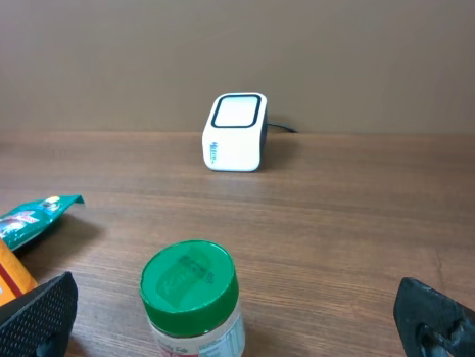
Suppose this photo were printed on window glass so it reads correctly from indoors. Seen from outdoors, is the jar lid at <188, 285> to the left or right of the green packet at <21, 224>?
A) right B) left
B
Suppose the jar lid at <188, 285> is dragged straight away from the green packet at <21, 224>. Which way does it move in the camera's view, right or left?
A) right B) left
A
Reading the photo row by row from the bottom, which of the jar lid at <188, 285> or the green packet at <21, 224> would you reach first?
A) the green packet B) the jar lid
B
